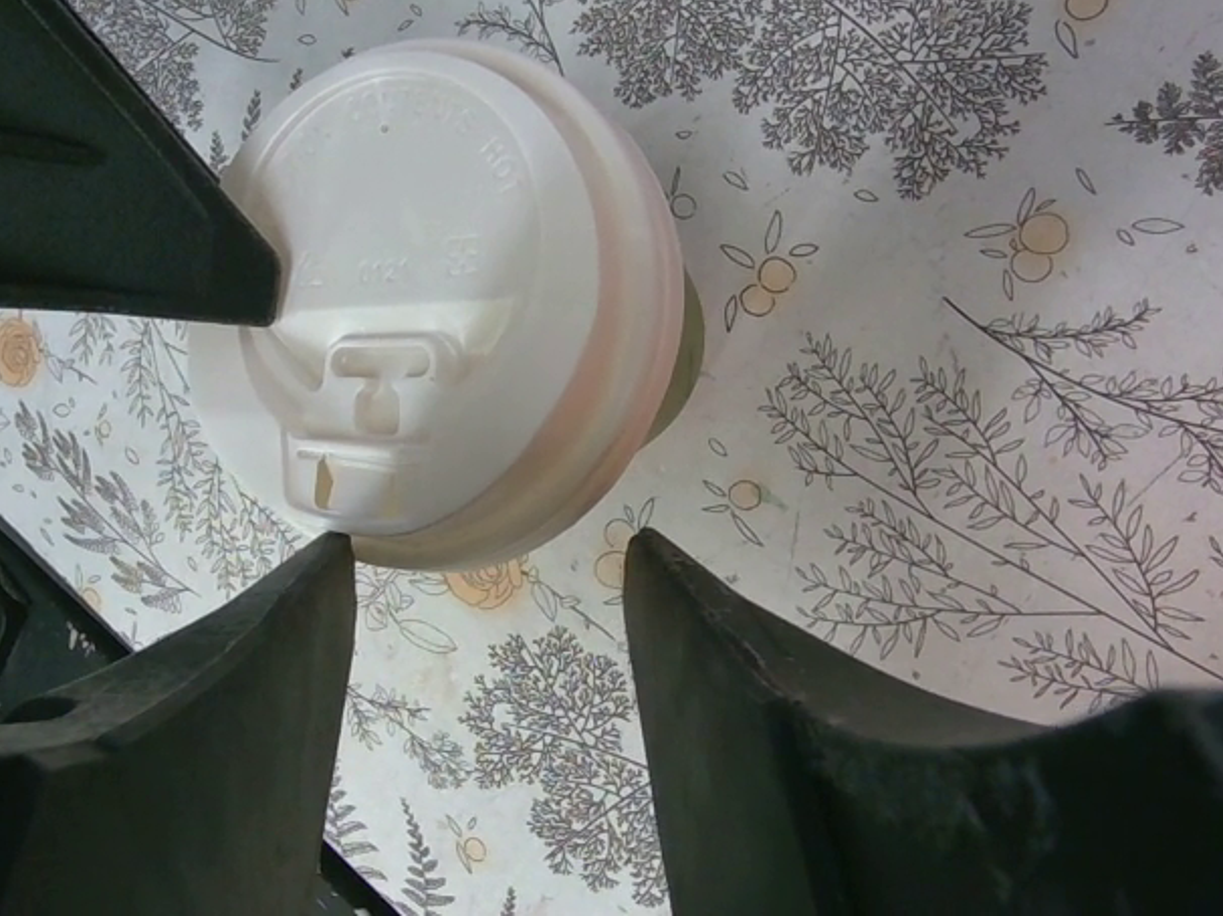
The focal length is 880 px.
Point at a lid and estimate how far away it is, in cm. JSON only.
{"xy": [374, 402], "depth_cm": 13.7}
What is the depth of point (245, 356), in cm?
15.2
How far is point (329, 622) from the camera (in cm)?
12.5
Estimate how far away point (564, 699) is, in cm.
25.9
